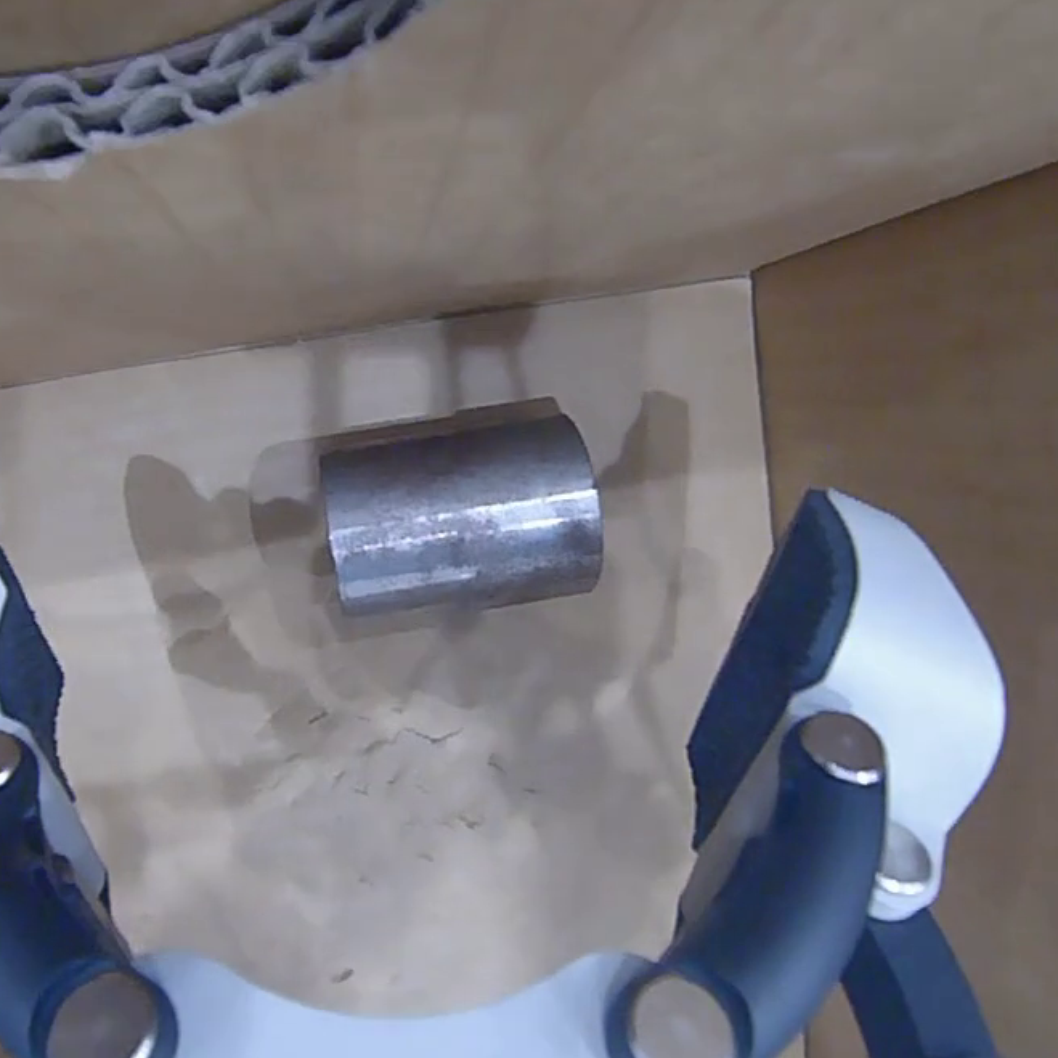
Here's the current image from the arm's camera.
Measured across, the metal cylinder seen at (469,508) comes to 5.1 cm.
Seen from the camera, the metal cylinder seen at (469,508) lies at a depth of 14.6 cm.
